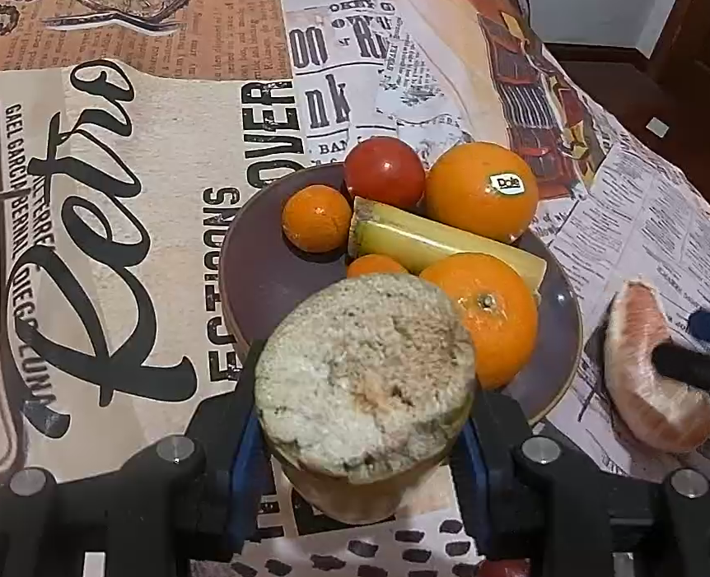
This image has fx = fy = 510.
> Work out how far pixel (507, 327) is from the camera's viewpoint.
(A) 0.310 m (B) 0.140 m (C) 0.209 m
C
> Work out how far pixel (470, 471) is from the camera's viewpoint.
(A) 0.083 m (B) 0.029 m (C) 0.141 m (D) 0.049 m
A
> Work out how far the tomato at (383, 172) is from the camera's viewpoint.
(A) 1.652 m (B) 0.909 m (C) 0.275 m (D) 0.500 m
C
> Work out how far the dark plate at (270, 287) is from the camera's viewpoint.
(A) 0.108 m (B) 0.249 m (C) 0.164 m (D) 0.379 m
B
> Work out how far the printed tablecloth at (72, 205) is from the camera's viewpoint.
(A) 0.260 m (B) 0.496 m
A
